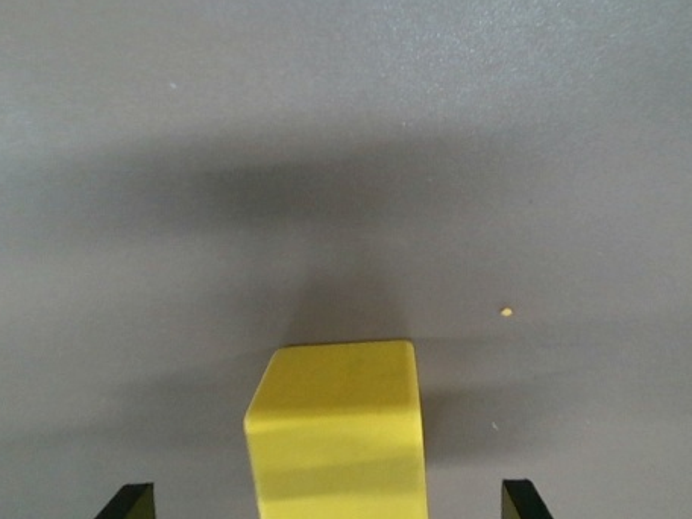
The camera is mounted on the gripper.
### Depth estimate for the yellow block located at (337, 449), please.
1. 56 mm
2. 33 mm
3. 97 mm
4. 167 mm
4

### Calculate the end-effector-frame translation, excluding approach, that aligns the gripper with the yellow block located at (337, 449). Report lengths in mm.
Right: 2 mm and up: 11 mm

